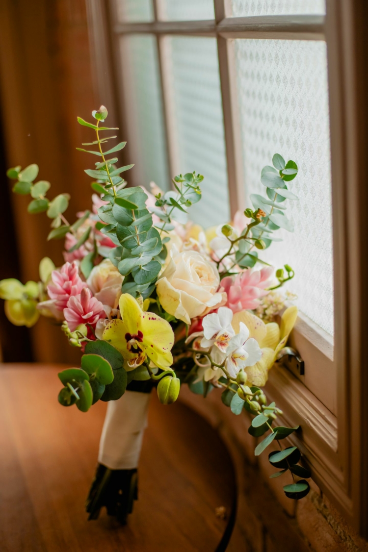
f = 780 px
Query: Roughly how long would you say the yellow flower petal located at 157,338 is?
Result: About 0.061 m.
Query: Give me a length estimate for the white ribbon wrap.
Result: About 0.102 m.
Query: Do you know how wide the white rose located at 189,286 is?
Result: About 0.078 m.
Query: So how far away from us is the yellow flower petal located at 157,338 in this picture?
Result: About 0.820 m.
